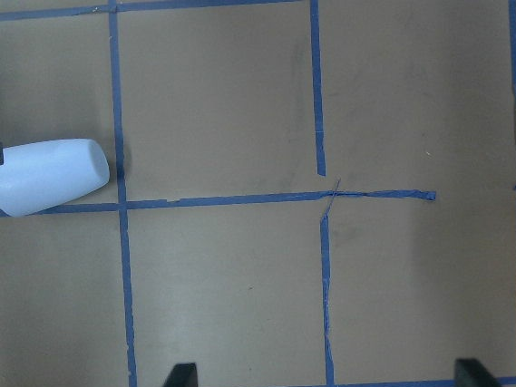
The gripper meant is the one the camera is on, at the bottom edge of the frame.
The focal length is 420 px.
Prompt: Is the cup at column 51, row 177 left or right of the robot hand?
Response: left

Prompt: Along the approach axis only, how far from the fingertips to the cup at column 51, row 177?
Response: about 296 millimeters

Prompt: In its own camera frame, must the tool tip rise or drop to point straight at the cup at column 51, row 177?
Response: up

